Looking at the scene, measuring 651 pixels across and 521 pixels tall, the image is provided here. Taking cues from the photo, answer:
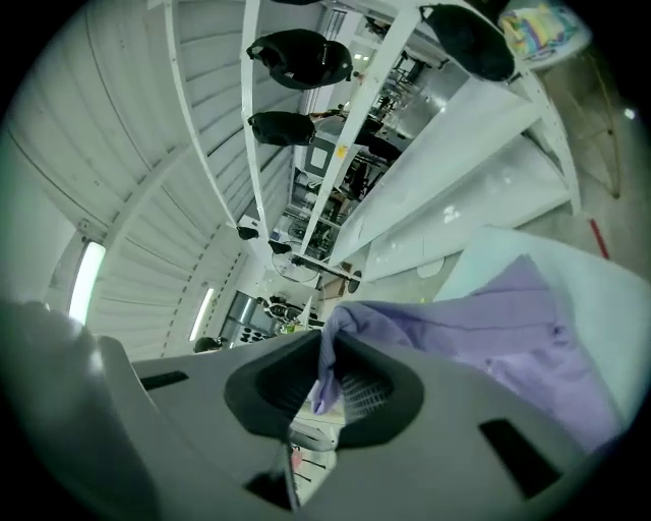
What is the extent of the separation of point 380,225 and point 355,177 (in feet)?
5.334

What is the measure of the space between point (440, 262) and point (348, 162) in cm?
165.2

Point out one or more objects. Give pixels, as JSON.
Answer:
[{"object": "sleeve", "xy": [458, 327]}]

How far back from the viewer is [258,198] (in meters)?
0.975

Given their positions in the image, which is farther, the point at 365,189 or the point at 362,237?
the point at 365,189

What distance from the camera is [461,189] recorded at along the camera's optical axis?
2.674 feet

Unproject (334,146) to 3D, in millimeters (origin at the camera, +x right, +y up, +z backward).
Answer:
(37, 566, -685)

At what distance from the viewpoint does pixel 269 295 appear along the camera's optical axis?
13.769ft

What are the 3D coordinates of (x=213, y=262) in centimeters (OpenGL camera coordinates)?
(-254.9, -11.8, -298.8)

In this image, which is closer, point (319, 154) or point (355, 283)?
point (319, 154)

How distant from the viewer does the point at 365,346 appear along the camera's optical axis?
3.03 inches

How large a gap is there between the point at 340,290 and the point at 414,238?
193.8cm

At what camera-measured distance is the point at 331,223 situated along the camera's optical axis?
2.014 meters

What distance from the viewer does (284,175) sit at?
50.89 inches

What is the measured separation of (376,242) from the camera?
1916mm

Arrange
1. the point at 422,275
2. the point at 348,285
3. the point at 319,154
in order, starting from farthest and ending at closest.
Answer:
the point at 348,285 > the point at 422,275 > the point at 319,154

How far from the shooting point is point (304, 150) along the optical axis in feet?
2.442

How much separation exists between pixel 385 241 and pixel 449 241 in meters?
0.881
